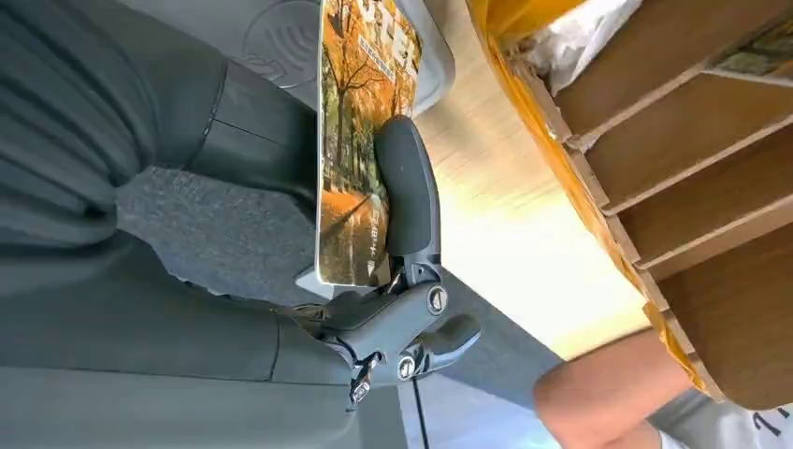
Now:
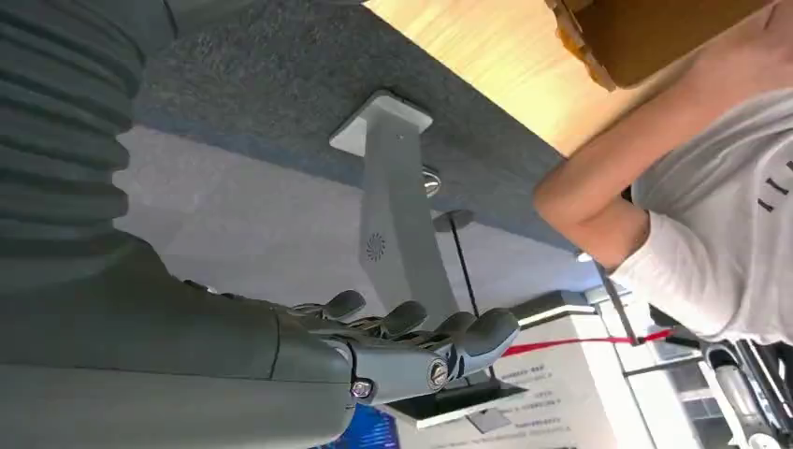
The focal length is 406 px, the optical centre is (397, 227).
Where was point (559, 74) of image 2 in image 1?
[578, 294]
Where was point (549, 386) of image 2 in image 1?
out of view
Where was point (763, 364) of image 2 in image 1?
out of view
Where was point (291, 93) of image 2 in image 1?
[265, 230]
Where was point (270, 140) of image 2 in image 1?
[233, 273]
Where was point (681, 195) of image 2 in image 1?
[682, 408]
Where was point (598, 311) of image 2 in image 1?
out of view
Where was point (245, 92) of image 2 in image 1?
[217, 223]
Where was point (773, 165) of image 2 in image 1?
hidden
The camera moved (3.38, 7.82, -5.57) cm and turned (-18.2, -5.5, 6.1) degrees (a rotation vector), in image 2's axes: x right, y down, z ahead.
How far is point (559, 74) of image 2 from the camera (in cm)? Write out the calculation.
Match in image 1: (578, 294)
Lens distortion: small
With the camera's turn undone = (578, 294) rotated by (18.2, 5.5, -6.1) degrees = (628, 141)
Parallax in x = 628 - 559 = 69 px
Pixels from centre = 628 - 397 = 231 px
Depth = (focal length · move right - pixels from centre · move ahead) / parallax = (406 · 3.38 - 231 · (-5.57)) / 69 = (1372.28 - (-1286.67)) / 69 = 2658.95 / 69 = 38.5 cm
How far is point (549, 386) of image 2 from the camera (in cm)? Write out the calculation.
Match in image 1: out of view, so can't triangulate
Depth ≈ 440.4 cm
